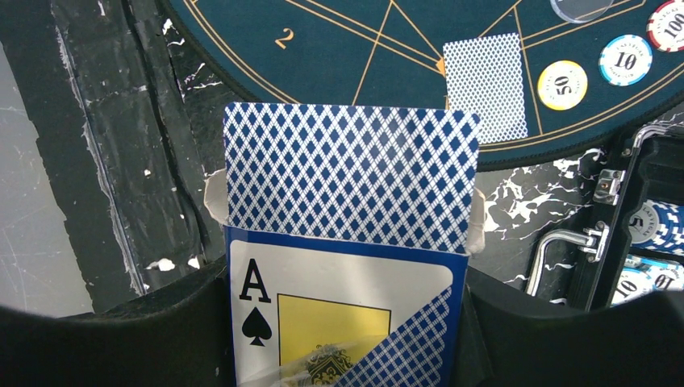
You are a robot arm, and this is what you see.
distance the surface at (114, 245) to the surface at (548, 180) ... 40.9 cm
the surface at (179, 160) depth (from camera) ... 32.6 cm
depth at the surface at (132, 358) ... 5.5 cm
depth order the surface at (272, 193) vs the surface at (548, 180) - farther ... The surface at (548, 180)
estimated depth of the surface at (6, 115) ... 32.6 cm
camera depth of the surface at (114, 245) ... 33.7 cm
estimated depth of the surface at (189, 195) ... 33.1 cm
